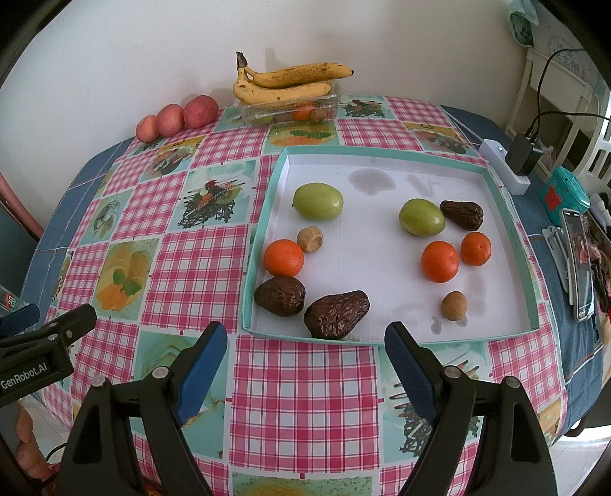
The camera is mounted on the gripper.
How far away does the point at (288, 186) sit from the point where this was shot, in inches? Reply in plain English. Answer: The point at (288, 186) sits about 11.3 inches away.
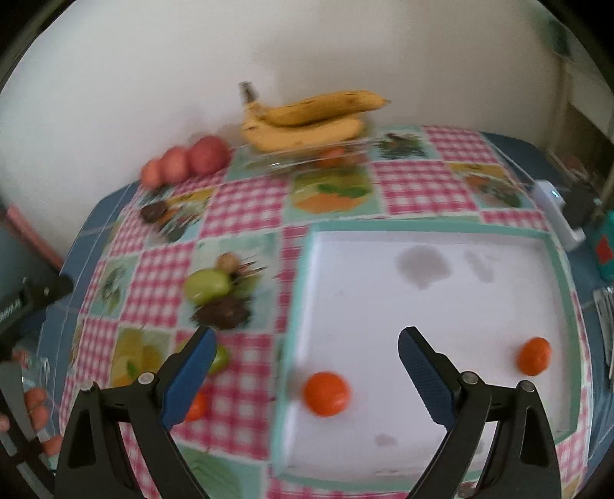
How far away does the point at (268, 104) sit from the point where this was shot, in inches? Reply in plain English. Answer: The point at (268, 104) sits about 14.5 inches away.
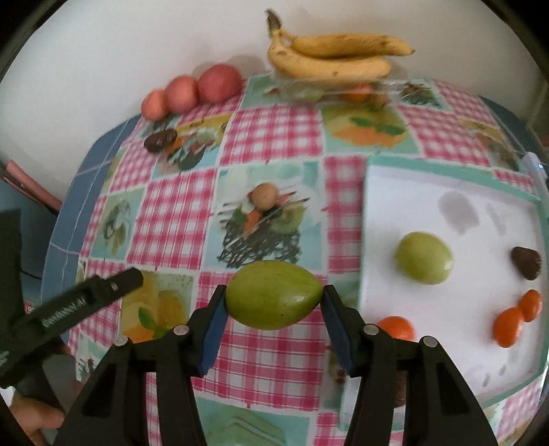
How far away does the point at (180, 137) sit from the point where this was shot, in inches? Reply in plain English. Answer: The point at (180, 137) sits about 11.4 inches away.
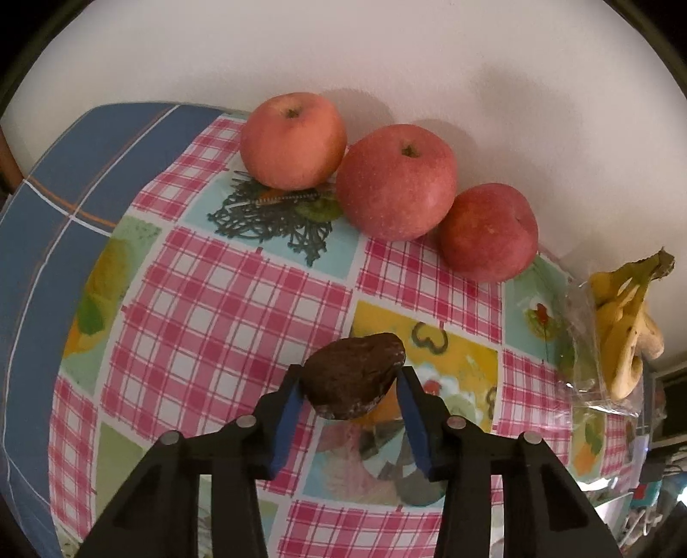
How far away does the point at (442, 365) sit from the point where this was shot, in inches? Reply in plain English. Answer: The point at (442, 365) sits about 6.1 inches away.
